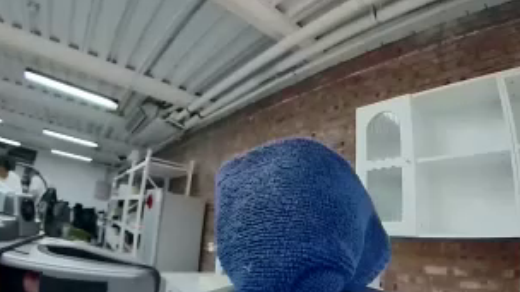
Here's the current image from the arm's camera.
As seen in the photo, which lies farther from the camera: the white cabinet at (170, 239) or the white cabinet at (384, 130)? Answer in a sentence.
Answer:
The white cabinet at (170, 239) sits farther back.
